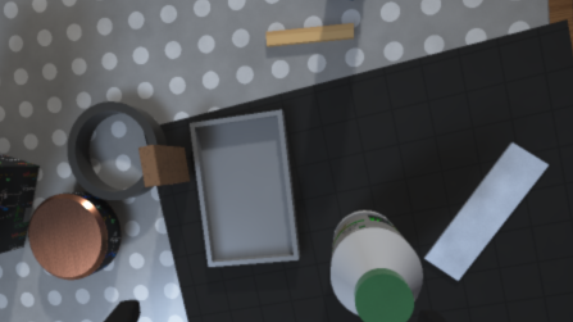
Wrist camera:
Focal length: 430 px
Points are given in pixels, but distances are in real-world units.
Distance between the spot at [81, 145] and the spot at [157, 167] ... 0.12 meters
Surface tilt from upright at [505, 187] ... 90°
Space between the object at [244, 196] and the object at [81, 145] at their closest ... 0.03 meters
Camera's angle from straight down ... 7°
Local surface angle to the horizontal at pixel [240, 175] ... 0°
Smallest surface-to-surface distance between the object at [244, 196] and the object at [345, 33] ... 0.06 meters
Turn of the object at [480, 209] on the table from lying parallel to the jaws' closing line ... 59°
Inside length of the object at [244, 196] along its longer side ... 0.13 meters
